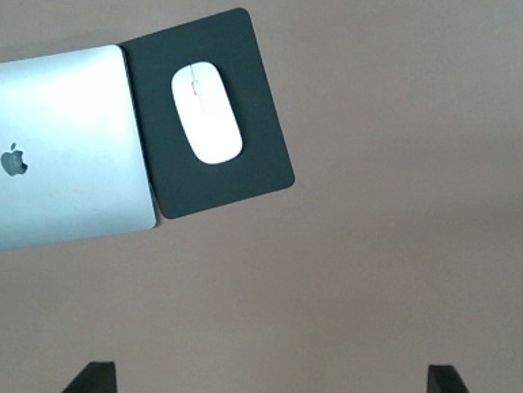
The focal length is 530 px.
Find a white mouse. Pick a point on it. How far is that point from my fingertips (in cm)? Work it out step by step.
Where the fingertips would meet: at (271, 391), depth ~ 16.4 cm
White mouse: at (201, 101), depth ~ 58.1 cm
Forward = object depth - fingertip depth = 58.1 - 16.4 = 41.7 cm
Right of the fingertips ~ -10.3 cm
Down from the fingertips ~ -16.2 cm
Total distance = sqrt(forward**2 + right**2 + down**2) = sqrt(41.7**2 + (-10.3)**2 + (-16.2)**2) = 45.9 cm
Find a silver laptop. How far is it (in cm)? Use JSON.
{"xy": [15, 152], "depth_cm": 60.0}
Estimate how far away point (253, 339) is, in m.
0.650
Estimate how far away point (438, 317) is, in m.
0.642
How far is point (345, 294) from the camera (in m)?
0.638
